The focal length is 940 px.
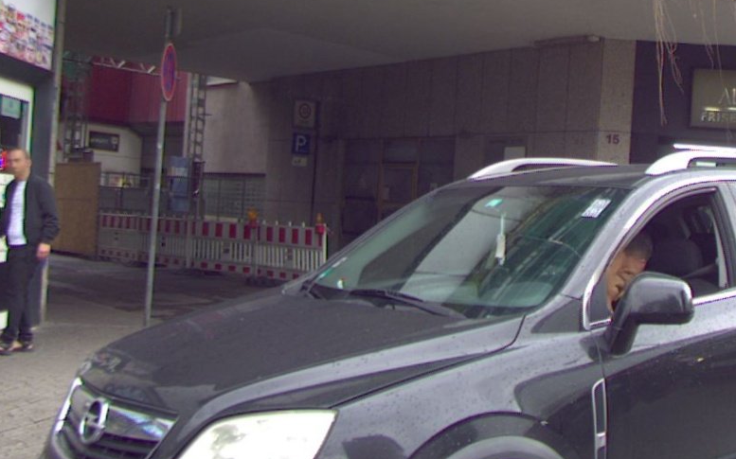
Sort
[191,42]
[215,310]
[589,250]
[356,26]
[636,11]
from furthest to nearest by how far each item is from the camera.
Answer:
[191,42], [356,26], [636,11], [215,310], [589,250]

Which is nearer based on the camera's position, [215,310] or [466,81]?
[215,310]

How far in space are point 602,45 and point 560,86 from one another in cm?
105

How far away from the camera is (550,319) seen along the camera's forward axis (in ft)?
15.2

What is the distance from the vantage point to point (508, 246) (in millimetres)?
4848

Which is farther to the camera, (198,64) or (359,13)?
(198,64)

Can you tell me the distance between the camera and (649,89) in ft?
51.5

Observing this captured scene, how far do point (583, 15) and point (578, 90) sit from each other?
1.74 metres

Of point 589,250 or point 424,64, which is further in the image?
point 424,64

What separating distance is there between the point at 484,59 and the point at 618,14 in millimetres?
3817

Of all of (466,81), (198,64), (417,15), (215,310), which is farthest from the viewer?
(198,64)

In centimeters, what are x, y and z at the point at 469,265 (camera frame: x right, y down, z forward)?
(52, 18, 473)

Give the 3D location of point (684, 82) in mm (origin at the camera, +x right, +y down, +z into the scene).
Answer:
(5364, -2395, 15640)

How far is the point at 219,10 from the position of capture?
16363 millimetres

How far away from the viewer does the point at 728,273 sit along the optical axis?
3817mm

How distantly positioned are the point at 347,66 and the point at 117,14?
564cm

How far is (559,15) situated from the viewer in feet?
48.8

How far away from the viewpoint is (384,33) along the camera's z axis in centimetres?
1734

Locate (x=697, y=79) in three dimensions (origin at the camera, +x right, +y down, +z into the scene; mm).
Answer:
(5559, -2430, 15550)

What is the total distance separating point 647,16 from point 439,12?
10.8 ft

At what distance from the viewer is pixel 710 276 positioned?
3.99 meters

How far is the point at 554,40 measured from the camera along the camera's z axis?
16.6 m

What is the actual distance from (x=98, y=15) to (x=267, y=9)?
12.0 feet
